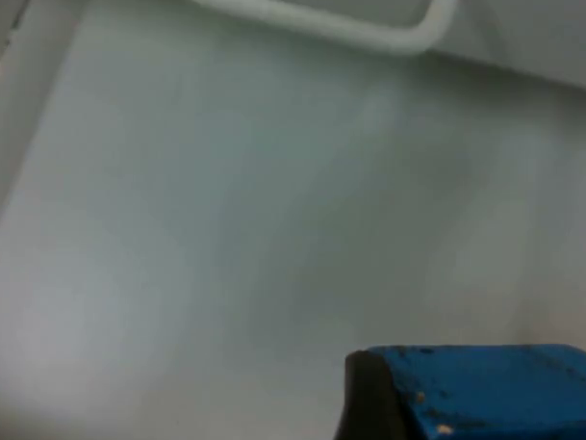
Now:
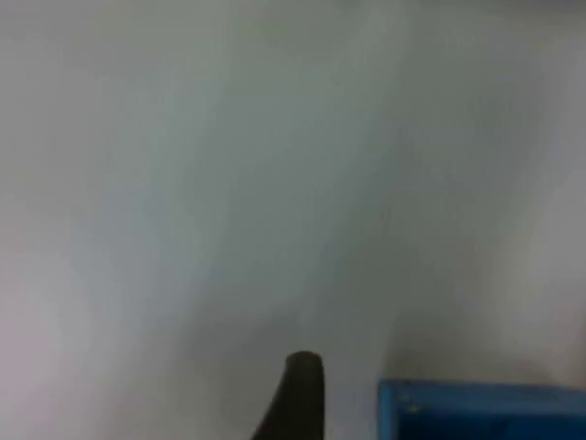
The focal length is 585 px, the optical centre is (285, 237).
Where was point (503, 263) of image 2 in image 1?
[447, 281]
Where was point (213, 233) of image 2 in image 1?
[250, 244]
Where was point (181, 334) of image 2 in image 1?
[223, 311]
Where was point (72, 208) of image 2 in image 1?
[157, 219]
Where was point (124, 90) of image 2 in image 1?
[200, 144]
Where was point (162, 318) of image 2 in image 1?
[211, 298]
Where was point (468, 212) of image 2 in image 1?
[425, 244]
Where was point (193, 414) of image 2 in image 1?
[227, 365]
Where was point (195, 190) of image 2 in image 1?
[241, 214]
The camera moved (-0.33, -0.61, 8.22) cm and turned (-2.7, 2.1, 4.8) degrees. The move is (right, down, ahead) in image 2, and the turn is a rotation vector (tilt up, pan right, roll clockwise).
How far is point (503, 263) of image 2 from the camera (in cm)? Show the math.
In image 1: (447, 281)
Lens distortion: small
With the camera's turn undone = (447, 281) rotated by (2.7, -2.1, -4.8) degrees = (426, 240)
Disparity in x = 426 - 503 = -77 px
Pixels from centre = 426 - 285 = 141 px
Depth = (focal length · move right - pixels from centre · move ahead) / disparity = (585 · (-0.33) - 141 · 8.22) / (-77) = (-193.05 - 1159.02) / (-77) = -1352.07 / (-77) = 17.6 cm
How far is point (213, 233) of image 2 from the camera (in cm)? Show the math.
In image 1: (250, 244)
Lens distortion: small
With the camera's turn undone = (250, 244) rotated by (2.7, -2.1, -4.8) degrees = (228, 220)
Disparity in x = 228 - 213 = 15 px
Pixels from centre = 228 - 285 = -57 px
Depth = (focal length · move right - pixels from centre · move ahead) / disparity = (585 · (-0.33) - (-57) · 8.22) / 15 = (-193.05 - (-468.54)) / 15 = 275.49 / 15 = 18.4 cm
